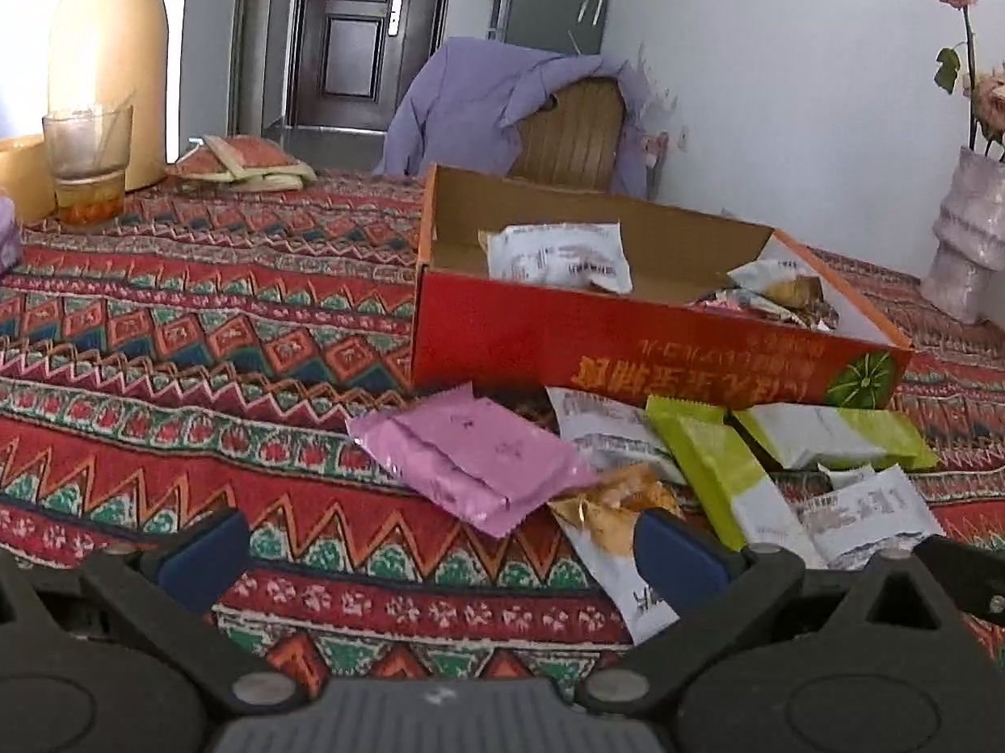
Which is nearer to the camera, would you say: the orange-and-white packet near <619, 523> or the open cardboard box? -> Going with the orange-and-white packet.
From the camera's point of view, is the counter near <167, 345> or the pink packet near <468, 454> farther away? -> The counter is further.
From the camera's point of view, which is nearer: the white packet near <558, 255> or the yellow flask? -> The white packet is the nearer one.
